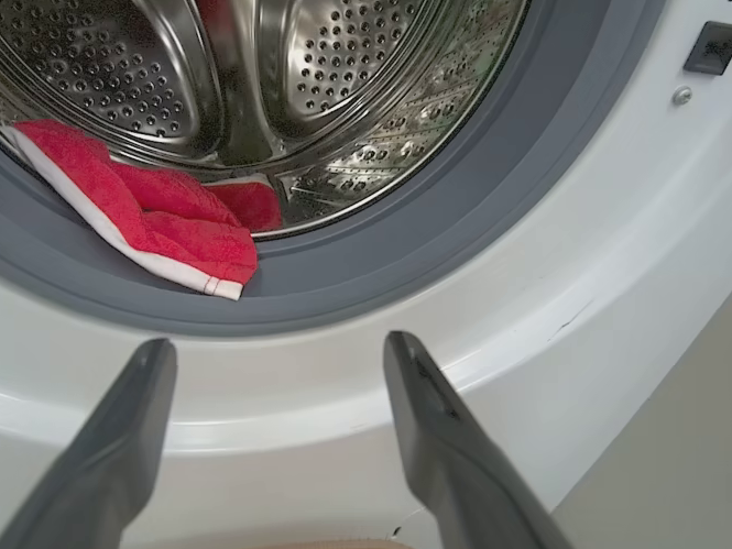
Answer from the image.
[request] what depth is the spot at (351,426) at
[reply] That's 0.331 m.
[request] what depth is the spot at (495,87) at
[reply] That's 0.284 m.
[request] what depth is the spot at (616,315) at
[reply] That's 0.328 m.
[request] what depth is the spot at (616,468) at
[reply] That's 0.633 m.
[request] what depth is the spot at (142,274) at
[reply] That's 0.255 m.
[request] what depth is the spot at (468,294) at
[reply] That's 0.311 m.
